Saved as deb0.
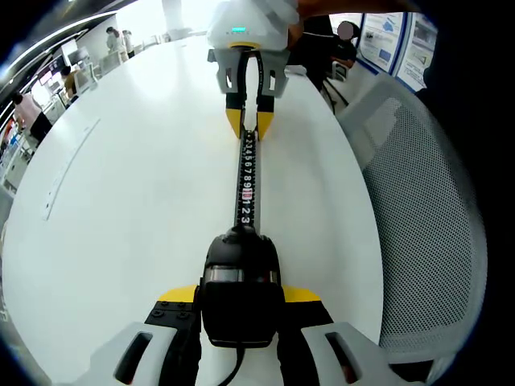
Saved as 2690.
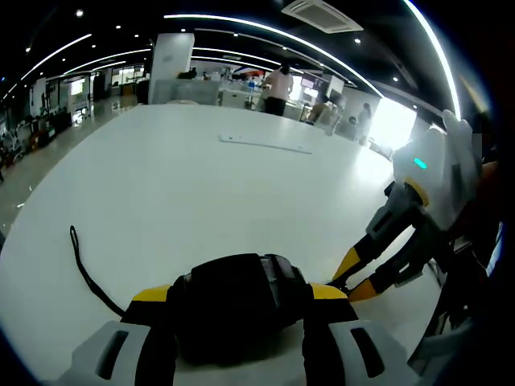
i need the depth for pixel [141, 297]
75 millimeters
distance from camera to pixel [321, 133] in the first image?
252 millimeters
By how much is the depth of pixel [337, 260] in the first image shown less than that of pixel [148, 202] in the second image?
42 millimeters
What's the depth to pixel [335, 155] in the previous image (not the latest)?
231 millimeters
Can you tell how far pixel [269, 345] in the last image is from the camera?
109 millimeters
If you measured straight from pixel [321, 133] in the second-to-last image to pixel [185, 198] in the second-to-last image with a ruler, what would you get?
237 millimeters
